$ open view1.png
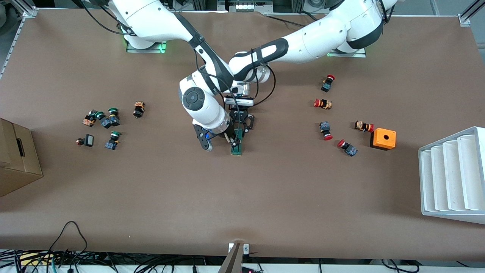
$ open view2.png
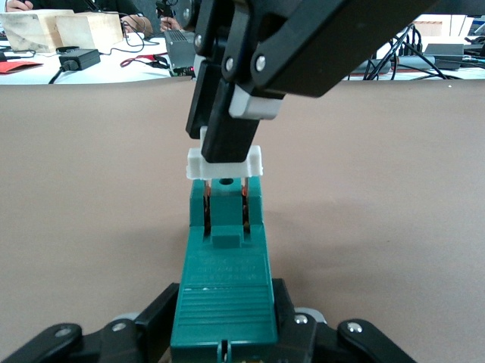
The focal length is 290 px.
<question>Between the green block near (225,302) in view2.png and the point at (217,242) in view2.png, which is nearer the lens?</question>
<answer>the green block near (225,302) in view2.png</answer>
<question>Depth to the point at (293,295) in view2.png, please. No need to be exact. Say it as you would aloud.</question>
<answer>one hundred sixty millimetres</answer>
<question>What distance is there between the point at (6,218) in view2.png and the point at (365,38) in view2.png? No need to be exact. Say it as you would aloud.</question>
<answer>two hundred fifty-seven millimetres</answer>
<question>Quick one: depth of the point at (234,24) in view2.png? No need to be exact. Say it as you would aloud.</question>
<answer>one hundred nine millimetres</answer>
